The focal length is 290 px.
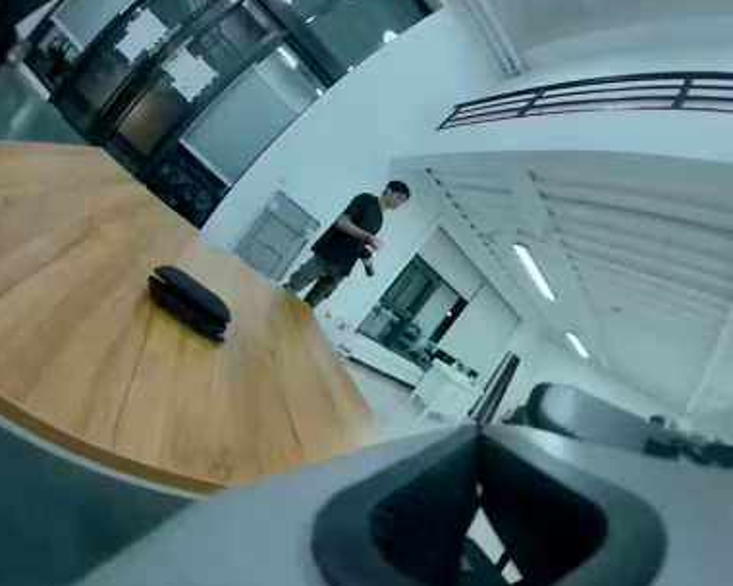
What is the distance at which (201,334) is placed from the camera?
1.604 feet

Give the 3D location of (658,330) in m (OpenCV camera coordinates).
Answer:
(2.944, 0.442, 1.986)

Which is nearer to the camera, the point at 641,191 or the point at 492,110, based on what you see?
the point at 641,191

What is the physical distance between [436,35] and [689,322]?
4304 mm

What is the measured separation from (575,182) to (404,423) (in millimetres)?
3023

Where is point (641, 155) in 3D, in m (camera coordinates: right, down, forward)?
(1.249, -0.684, 0.878)

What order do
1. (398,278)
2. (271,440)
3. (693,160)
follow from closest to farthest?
(271,440)
(693,160)
(398,278)

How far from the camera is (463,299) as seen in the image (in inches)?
178.83

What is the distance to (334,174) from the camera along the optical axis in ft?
10.281

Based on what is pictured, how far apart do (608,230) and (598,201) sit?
0.299m

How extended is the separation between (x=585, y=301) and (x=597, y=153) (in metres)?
2.303

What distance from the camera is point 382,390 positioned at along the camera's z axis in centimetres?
373.1

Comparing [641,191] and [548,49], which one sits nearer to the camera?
[641,191]

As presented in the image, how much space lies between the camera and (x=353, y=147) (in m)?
3.089

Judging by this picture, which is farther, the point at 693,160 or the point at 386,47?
the point at 386,47

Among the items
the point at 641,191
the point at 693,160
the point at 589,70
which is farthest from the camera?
the point at 589,70

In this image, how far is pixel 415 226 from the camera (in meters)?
3.616

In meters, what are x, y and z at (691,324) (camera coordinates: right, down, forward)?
(2.825, 0.334, 1.523)

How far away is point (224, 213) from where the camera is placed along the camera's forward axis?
117.39 inches

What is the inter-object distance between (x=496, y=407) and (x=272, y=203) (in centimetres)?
476.9

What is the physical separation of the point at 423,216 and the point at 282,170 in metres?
1.735

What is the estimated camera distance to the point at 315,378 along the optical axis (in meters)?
0.650

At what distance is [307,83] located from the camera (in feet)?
9.986
